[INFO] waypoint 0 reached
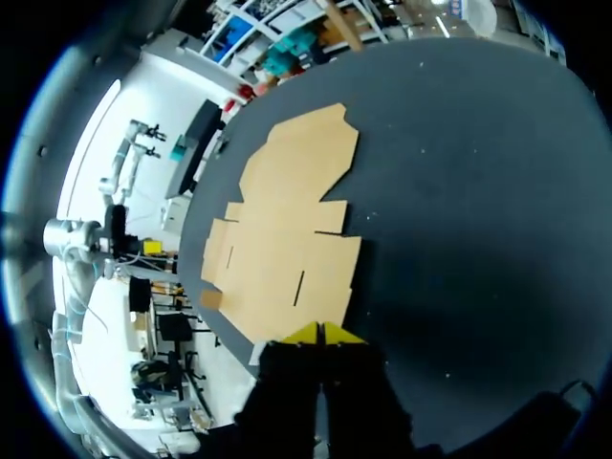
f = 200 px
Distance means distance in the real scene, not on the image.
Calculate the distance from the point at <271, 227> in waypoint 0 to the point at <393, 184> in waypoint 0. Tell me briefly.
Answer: approx 186 mm
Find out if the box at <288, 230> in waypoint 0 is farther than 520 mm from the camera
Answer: No.
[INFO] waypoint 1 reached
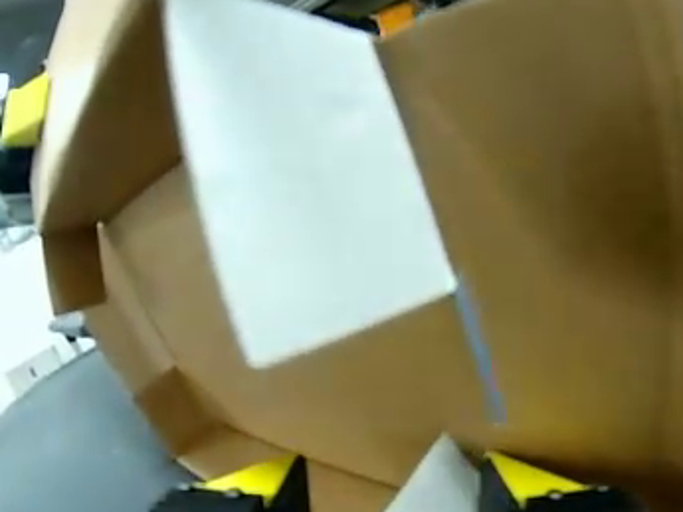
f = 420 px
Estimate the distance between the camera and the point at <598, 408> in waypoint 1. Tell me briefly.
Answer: Its depth is about 71 mm.
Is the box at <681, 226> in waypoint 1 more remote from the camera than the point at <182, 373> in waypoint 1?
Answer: No.
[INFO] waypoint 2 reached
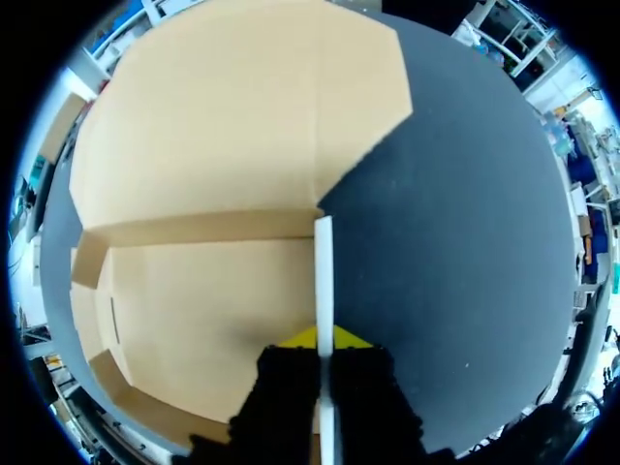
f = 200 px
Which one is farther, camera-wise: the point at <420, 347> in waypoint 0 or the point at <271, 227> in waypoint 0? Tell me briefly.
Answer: My answer is the point at <271, 227> in waypoint 0.
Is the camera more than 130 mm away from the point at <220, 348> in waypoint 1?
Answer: Yes.
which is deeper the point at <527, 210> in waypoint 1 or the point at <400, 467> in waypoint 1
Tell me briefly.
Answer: That's the point at <400, 467> in waypoint 1.
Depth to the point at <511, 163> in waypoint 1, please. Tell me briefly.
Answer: Roughly 62 mm.
